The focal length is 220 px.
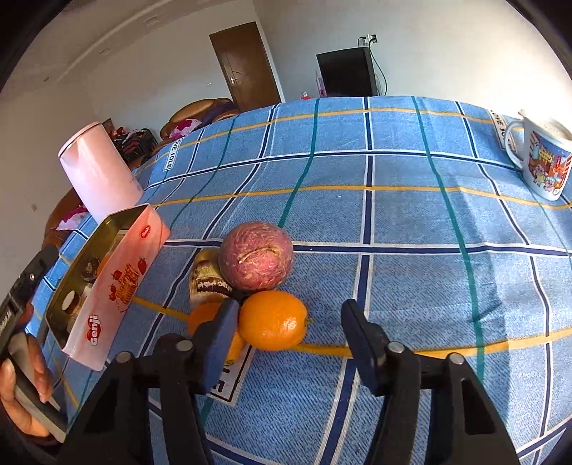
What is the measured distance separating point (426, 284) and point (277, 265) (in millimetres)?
97

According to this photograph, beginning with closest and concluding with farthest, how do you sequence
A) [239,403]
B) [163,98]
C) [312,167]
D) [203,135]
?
[239,403] < [312,167] < [203,135] < [163,98]

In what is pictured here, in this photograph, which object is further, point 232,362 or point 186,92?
point 186,92

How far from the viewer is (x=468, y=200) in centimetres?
15.3

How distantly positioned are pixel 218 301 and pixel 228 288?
0.012 meters

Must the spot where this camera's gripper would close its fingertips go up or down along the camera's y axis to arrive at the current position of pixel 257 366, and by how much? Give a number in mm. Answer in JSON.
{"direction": "down", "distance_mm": 36}

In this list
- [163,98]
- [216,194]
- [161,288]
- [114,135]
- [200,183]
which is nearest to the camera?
[161,288]

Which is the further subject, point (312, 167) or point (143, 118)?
point (143, 118)

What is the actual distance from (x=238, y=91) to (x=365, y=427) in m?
4.491

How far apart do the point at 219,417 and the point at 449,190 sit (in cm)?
26.6

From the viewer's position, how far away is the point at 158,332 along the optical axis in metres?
0.148

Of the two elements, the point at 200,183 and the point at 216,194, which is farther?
the point at 200,183

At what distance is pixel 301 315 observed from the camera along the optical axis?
11.2cm

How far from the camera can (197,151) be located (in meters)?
0.365

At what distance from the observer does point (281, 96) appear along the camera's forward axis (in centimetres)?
360.7

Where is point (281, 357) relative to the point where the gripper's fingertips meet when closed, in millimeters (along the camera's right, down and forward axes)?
(-5, 29, -10)

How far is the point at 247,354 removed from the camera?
0.410 ft

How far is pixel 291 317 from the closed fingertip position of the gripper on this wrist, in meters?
0.019

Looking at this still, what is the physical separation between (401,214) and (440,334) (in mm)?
107

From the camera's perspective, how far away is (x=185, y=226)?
24.1 cm

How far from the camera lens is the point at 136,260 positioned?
0.196m

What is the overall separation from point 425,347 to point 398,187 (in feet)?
0.502

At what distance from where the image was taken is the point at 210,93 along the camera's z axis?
3.095 meters

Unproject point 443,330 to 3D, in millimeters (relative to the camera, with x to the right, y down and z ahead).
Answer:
(90, 49, 98)

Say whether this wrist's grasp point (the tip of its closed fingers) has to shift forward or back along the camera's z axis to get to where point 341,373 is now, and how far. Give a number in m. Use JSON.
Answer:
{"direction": "back", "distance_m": 0.026}

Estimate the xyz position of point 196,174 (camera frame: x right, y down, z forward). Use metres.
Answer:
(-0.159, -0.126, 0.343)

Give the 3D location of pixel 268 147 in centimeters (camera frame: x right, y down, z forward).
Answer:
(-3.0, -14.8, 30.3)
